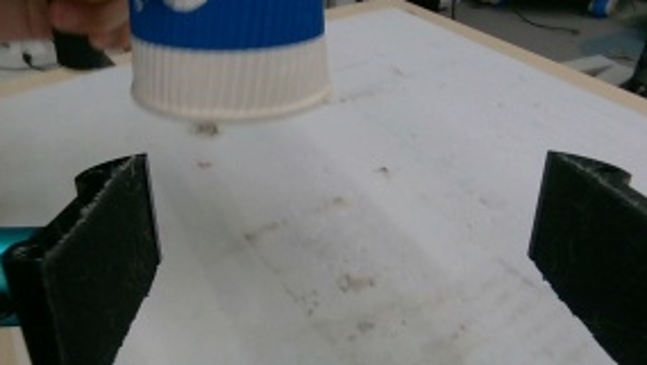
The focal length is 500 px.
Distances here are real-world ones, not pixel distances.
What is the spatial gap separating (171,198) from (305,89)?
20.4 cm

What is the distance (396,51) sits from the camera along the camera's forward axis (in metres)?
0.564

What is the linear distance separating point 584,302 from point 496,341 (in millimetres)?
172

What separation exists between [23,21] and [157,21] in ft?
0.418

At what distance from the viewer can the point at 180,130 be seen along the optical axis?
1.383 ft

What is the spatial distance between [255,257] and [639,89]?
1598 mm

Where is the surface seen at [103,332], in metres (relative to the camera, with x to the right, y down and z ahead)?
(-0.036, 0.024, 0.077)

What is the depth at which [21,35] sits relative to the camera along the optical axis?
0.246 m

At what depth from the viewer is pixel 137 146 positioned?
39.9 centimetres

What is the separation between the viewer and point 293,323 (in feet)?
0.849

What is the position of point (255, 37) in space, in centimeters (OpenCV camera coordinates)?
(-2.2, -4.6, 16.0)

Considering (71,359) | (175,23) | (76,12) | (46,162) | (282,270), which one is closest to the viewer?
(71,359)

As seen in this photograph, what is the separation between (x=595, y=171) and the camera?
0.094m

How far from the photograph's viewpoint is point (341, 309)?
0.267 m

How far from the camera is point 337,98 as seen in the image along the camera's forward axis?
0.469 metres

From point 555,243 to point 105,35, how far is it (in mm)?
222

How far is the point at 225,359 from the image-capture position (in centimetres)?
24.1

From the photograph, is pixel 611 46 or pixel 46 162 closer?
pixel 46 162

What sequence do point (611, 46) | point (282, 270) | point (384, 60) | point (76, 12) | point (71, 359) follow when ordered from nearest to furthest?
point (71, 359) → point (76, 12) → point (282, 270) → point (384, 60) → point (611, 46)

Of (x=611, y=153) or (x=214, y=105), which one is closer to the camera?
(x=214, y=105)

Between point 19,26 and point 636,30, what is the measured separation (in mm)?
2897

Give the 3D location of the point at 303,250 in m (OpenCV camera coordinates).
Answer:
(-0.013, 0.042, 0.303)

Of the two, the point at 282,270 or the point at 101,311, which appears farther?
the point at 282,270
